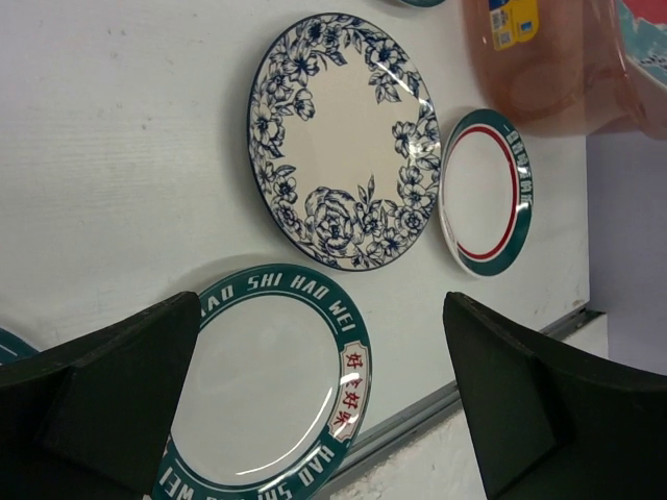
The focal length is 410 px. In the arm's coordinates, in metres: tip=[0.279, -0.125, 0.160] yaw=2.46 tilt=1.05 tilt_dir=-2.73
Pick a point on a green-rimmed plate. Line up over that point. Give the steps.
Green-rimmed plate: at (487, 177)
Spot straight below the gripper: (180, 278)
Error right in the image ≈ 0.368 m
Error up in the image ≈ 0.108 m
Image right, in the arm's axes = (cos(yaw), sin(yaw)) = (cos(2.46), sin(2.46)) = (-0.777, 0.630)
Image up, in the arm's axes = (-sin(yaw), cos(yaw)) = (-0.630, -0.777)
Move = error right * image right + error up * image up = 0.368 * (-0.777, 0.630) + 0.108 * (-0.630, -0.777) = (-0.354, 0.148) m
Goal = tip + move = (0.279, -0.125) + (-0.354, 0.148) = (-0.075, 0.023) m
Length of the move = sqrt((-0.354)^2 + 0.148^2) = 0.384 m
Already lined up (within 0.02 m)? 0.384 >= 0.02, so no
